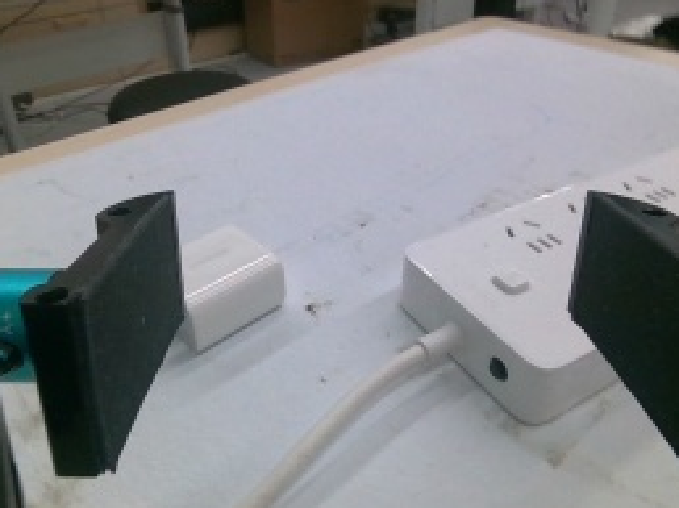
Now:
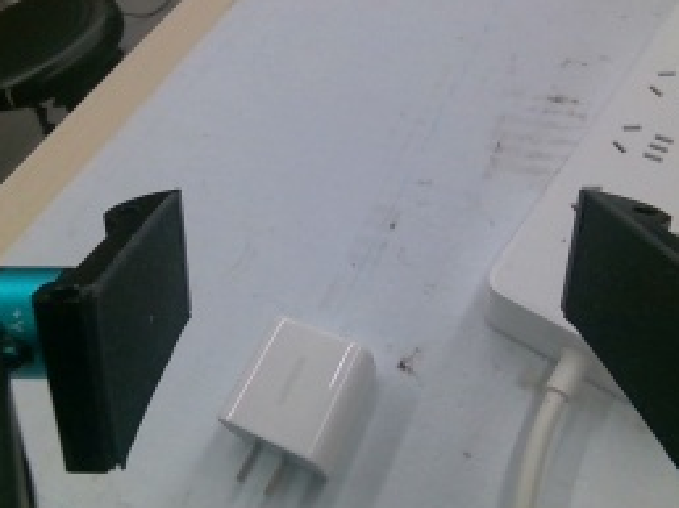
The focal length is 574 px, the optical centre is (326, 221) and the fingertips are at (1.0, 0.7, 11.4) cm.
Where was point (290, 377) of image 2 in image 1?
[209, 258]
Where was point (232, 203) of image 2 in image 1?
[247, 177]
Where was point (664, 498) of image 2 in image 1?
[477, 468]
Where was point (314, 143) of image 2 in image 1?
[335, 162]
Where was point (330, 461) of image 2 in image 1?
[206, 335]
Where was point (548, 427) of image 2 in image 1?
[395, 370]
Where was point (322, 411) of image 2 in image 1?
[217, 284]
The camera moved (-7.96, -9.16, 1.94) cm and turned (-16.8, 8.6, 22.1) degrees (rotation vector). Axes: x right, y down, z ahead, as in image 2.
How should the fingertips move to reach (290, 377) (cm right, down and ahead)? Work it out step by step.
Match in image 1: (209, 258)
Lens distortion: small
With the camera's turn undone = (209, 258) rotated by (16.8, -8.6, -22.1) degrees = (106, 151)
Disparity in y = 151 - 377 = -226 px
Pixels from centre = 151 - 221 = -70 px
Depth = (focal length · move down - pixels from centre · move ahead) / disparity = (574 · (-9.16) - (-70) · 1.94) / (-226) = (-5257.84 - (-135.8)) / (-226) = -5122.04 / (-226) = 22.7 cm
Right of the camera = (x - centre x) · depth / focal length = (290 - 326) · 22.7 / 574 = -1.4 cm
Down from the camera = (y - centre y) · depth / focal length = (377 - 221) · 22.7 / 574 = 6.2 cm
From the fingertips = (right, down, depth) - fingertips = (-1.4, 6.2, 22.7) - (1.0, 0.7, 11.4) = (-2.4, 5.5, 11.3) cm
Between the fingers? no
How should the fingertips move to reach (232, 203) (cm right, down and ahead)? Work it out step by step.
Match in image 1: (247, 177)
Lens distortion: small
With the camera's turn undone = (247, 177) rotated by (16.8, -8.6, -22.1) degrees = (104, 53)
Disparity in y = 53 - 203 = -150 px
Pixels from centre = 53 - 221 = -168 px
Depth = (focal length · move down - pixels from centre · move ahead) / disparity = (574 · (-9.16) - (-168) · 1.94) / (-150) = (-5257.84 - (-325.92)) / (-150) = -4931.92 / (-150) = 32.9 cm
Right of the camera = (x - centre x) · depth / focal length = (232 - 326) · 32.9 / 574 = -5.4 cm
Down from the camera = (y - centre y) · depth / focal length = (203 - 221) · 32.9 / 574 = -1.0 cm
From the fingertips = (right, down, depth) - fingertips = (-5.4, -1.0, 32.9) - (1.0, 0.7, 11.4) = (-6.4, -1.7, 21.5) cm
Between the fingers? no
